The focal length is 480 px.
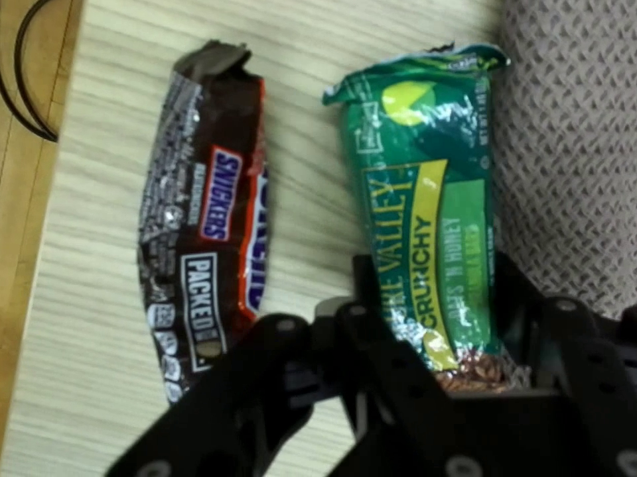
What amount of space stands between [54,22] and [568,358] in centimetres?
96.3

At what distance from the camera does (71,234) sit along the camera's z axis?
0.169 m

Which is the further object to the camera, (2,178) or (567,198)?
(2,178)

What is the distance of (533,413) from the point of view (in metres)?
0.088

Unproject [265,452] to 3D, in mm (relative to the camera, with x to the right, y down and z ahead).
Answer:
(-11, 46, 104)

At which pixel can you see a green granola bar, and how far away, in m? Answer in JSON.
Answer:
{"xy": [421, 153], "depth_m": 0.130}

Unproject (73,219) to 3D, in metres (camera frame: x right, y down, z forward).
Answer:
(-0.082, -0.006, 0.168)

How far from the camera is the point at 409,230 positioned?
0.453ft

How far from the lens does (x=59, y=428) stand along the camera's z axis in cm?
19.1

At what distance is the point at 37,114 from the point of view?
2.877ft

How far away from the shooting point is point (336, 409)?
0.613 feet

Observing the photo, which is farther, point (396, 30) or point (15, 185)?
point (15, 185)

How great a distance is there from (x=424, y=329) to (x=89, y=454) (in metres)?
0.142

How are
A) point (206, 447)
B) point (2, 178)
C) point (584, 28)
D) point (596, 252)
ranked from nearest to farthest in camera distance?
point (206, 447) < point (584, 28) < point (596, 252) < point (2, 178)

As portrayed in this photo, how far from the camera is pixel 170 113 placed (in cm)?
13.4

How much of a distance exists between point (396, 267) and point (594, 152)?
0.224 ft

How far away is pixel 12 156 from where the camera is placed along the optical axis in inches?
35.48
